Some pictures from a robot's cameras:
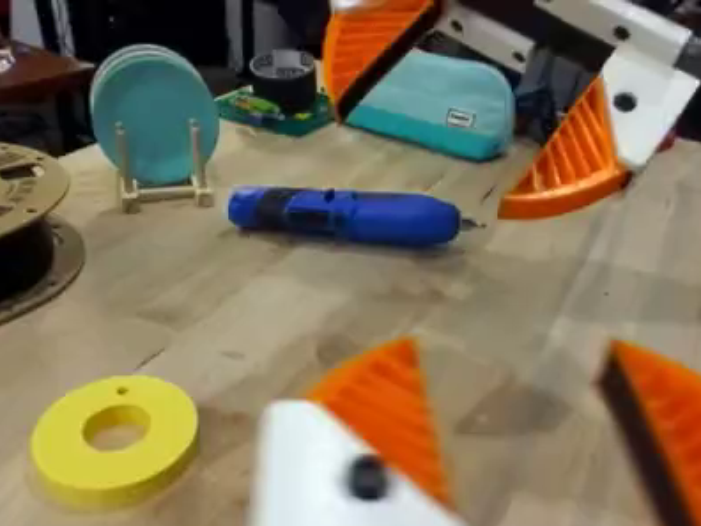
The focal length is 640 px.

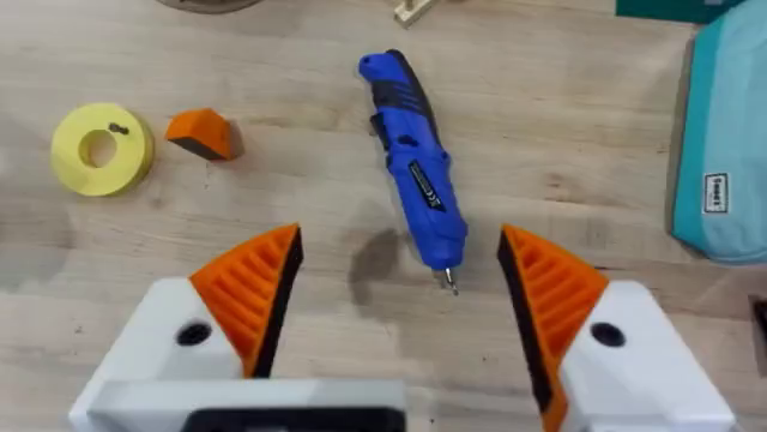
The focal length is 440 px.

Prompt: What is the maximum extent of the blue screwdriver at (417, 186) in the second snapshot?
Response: ~20 cm

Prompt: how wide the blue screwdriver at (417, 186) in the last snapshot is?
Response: ~5 cm

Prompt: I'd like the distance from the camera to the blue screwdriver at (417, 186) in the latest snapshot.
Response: ~37 cm

